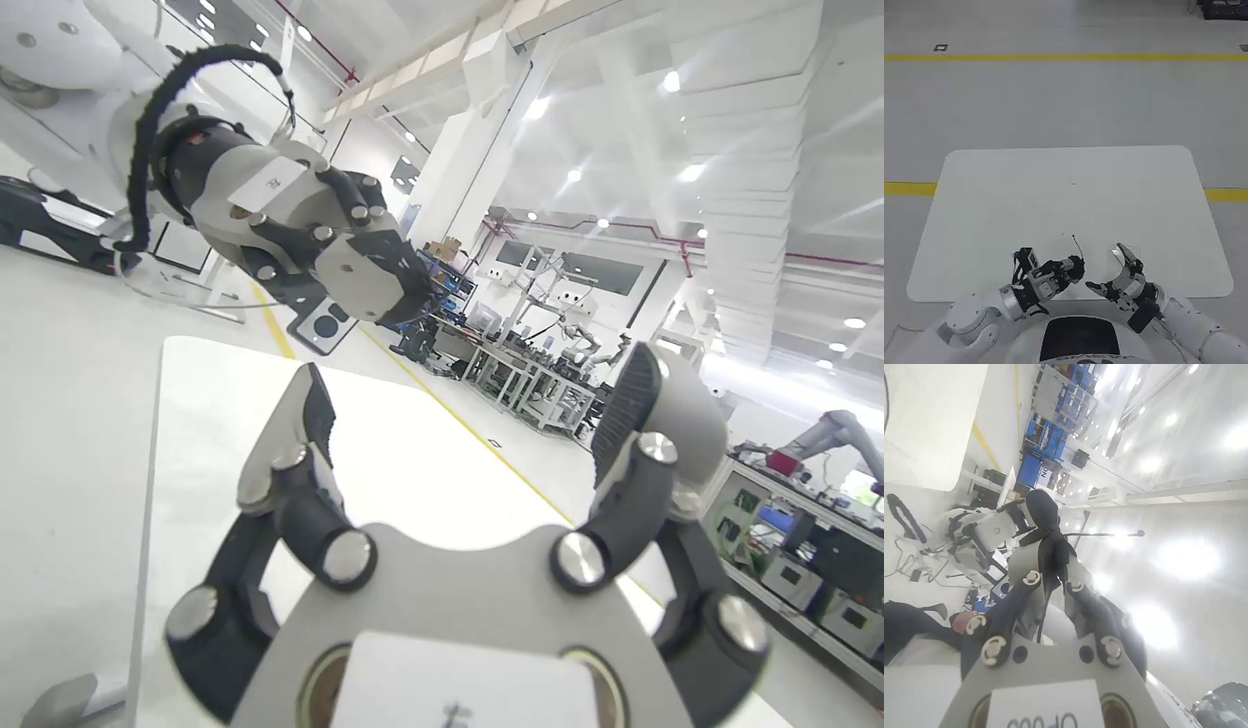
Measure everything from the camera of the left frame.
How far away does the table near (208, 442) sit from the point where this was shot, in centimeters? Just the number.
33.7
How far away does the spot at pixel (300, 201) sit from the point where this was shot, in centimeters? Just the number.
15.6
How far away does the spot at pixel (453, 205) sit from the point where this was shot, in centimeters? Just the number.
510.1
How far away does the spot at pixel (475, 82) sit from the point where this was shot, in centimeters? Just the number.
431.3
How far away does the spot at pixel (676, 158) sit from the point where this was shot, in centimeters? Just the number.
448.1
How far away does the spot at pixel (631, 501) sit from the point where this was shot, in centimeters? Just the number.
6.7
